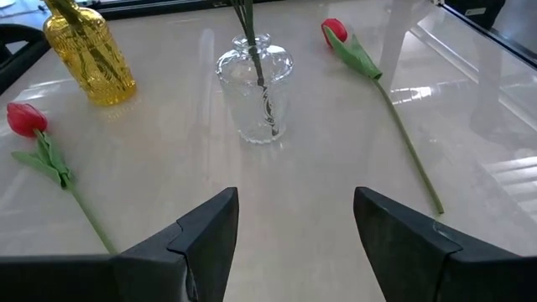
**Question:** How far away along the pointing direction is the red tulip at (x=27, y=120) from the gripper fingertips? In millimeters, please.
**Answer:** About 203 millimeters.

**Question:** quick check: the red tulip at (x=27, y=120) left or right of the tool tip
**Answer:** Left.

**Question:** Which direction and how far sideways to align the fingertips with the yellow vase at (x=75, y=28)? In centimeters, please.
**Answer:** Left by 22.5 centimeters.

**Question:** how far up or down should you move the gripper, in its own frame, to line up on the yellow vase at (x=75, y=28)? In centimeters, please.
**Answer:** Up by 8.4 centimeters.

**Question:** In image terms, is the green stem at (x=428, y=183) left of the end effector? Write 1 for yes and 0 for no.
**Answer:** 0

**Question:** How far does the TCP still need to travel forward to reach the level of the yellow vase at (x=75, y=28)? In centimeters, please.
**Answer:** About 22.6 centimeters.

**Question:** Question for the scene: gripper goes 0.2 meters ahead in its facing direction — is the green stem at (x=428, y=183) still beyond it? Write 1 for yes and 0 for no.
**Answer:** 0

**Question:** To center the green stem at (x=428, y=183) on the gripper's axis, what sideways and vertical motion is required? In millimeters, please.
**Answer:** Right by 129 millimeters / down by 51 millimeters.

